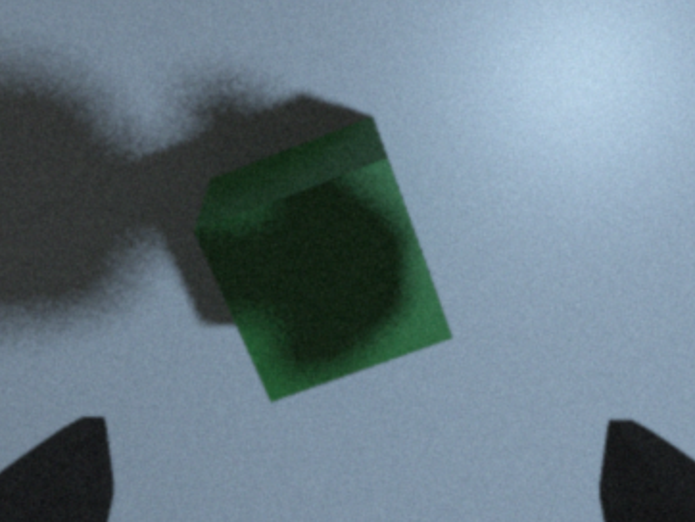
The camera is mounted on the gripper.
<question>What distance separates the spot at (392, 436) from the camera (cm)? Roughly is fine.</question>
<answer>About 30cm.</answer>
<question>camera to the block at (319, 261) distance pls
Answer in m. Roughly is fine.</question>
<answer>0.23m or so.</answer>
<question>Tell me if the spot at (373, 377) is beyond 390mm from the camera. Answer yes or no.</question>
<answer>no</answer>
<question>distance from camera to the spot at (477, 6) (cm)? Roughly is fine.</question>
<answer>Roughly 26cm from the viewpoint.</answer>
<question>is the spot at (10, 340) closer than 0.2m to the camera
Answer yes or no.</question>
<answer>no</answer>
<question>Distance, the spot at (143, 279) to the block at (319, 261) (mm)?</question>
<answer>Roughly 70mm.</answer>
